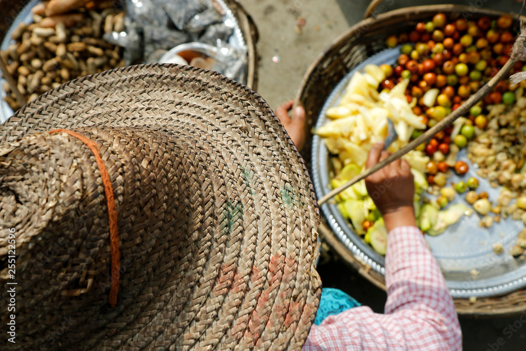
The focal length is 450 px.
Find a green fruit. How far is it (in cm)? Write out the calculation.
Position in the image: (378, 236)
Edge pixels: (376, 220), (380, 254)
Size in the image = sqrt((380 - 376)**2 + (254 - 220)**2) = 34 px
True size ~ 6.9 cm
Depth = focal length * true size / size in the image = 450 * 6.9 / 34 = 91.3 cm
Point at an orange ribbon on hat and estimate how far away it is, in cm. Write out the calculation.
Position in the image: (110, 212)
Edge pixels: (85, 137), (115, 304)
Size in the image = sqrt((115 - 85)**2 + (304 - 137)**2) = 170 px
True size ~ 17.8 cm
Depth = focal length * true size / size in the image = 450 * 17.8 / 170 = 47.1 cm
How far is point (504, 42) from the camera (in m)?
0.945
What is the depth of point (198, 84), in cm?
62.1
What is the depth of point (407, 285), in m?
0.739
